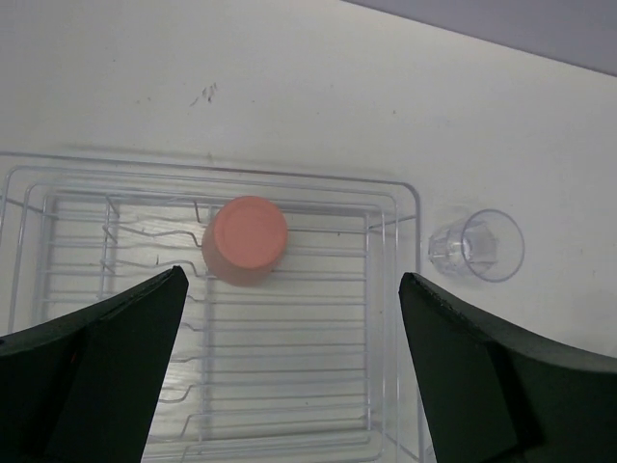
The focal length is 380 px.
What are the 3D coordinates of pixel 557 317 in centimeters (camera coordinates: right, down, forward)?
(36.0, 12.0, 53.6)

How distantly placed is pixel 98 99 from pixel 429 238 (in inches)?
17.56

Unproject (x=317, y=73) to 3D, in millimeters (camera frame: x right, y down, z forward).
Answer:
(14, -213, 500)

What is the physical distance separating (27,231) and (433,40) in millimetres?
578

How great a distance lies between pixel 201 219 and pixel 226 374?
0.600 ft

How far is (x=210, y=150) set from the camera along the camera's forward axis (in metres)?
0.459

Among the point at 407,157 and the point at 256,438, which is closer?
the point at 256,438

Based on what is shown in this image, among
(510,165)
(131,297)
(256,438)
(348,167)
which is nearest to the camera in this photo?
(131,297)

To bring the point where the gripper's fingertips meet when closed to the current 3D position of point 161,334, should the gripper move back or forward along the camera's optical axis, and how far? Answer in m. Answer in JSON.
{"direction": "back", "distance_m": 0.023}

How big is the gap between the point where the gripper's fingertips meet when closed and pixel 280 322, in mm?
319

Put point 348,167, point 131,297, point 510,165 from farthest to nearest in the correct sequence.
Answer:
point 510,165 → point 348,167 → point 131,297

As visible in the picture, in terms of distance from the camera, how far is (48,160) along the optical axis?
420mm

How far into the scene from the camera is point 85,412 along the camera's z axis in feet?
0.276

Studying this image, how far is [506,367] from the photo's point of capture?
0.071m

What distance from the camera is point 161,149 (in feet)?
1.467

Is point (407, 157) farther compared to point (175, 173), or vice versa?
point (407, 157)

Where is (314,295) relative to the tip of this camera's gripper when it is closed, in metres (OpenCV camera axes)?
(0.015, 0.058, 0.317)

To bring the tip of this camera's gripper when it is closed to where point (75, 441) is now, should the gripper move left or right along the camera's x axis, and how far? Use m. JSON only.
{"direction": "left", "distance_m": 0.044}

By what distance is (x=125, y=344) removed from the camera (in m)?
0.102

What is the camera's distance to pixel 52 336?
3.21 inches

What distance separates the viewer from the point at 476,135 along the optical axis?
0.541 metres

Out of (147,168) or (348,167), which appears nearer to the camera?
(147,168)

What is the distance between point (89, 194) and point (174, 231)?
0.336 ft

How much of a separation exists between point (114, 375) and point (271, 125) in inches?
16.56

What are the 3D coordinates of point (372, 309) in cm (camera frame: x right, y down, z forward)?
(8.3, 9.6, 48.0)

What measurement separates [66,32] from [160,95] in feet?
0.419

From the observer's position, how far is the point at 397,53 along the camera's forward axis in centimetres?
52.8
